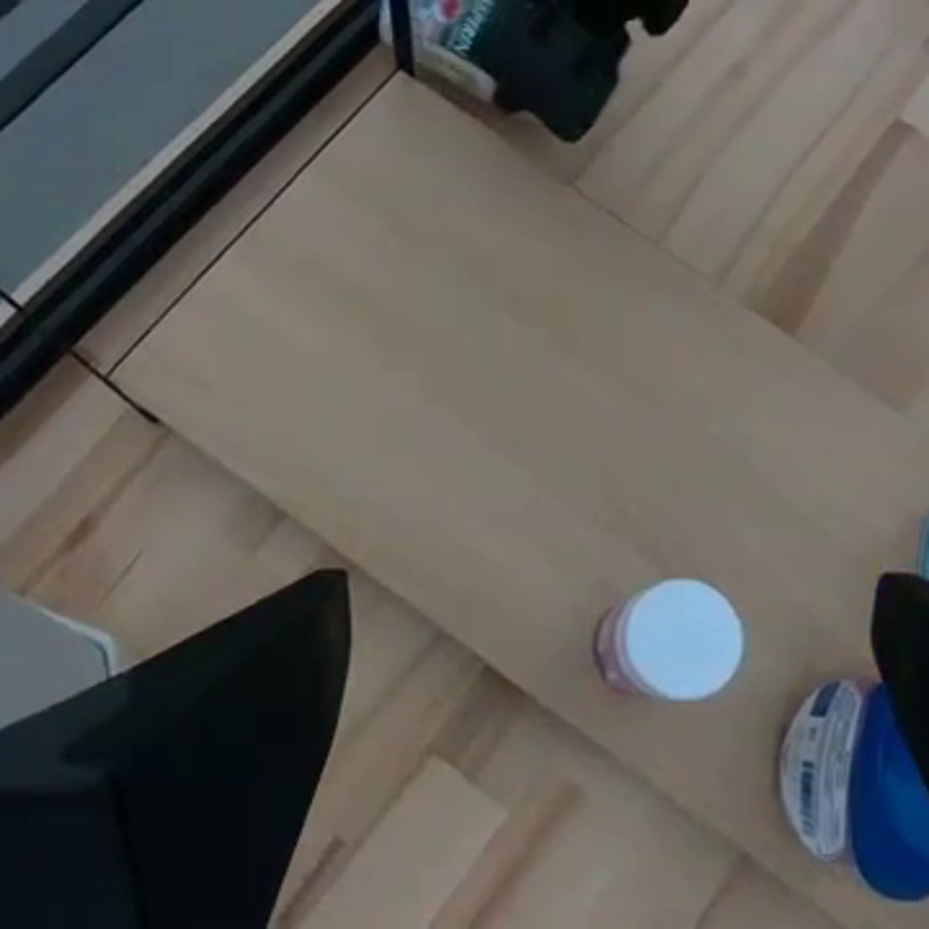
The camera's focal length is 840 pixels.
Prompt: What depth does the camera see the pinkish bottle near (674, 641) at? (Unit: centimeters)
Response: 26.4 cm

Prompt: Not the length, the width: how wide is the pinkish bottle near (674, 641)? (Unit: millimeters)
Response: 38 mm

